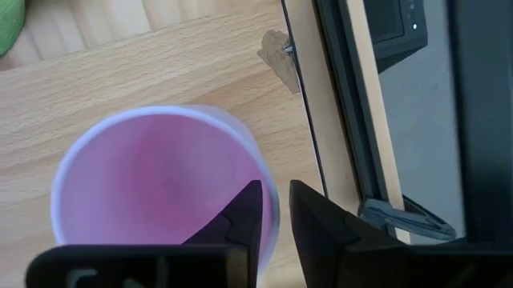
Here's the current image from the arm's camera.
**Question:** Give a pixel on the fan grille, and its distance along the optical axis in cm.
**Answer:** There isn't a fan grille in this view.

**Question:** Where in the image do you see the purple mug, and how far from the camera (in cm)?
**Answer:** (151,180), 15.7 cm

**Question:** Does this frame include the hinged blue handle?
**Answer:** No

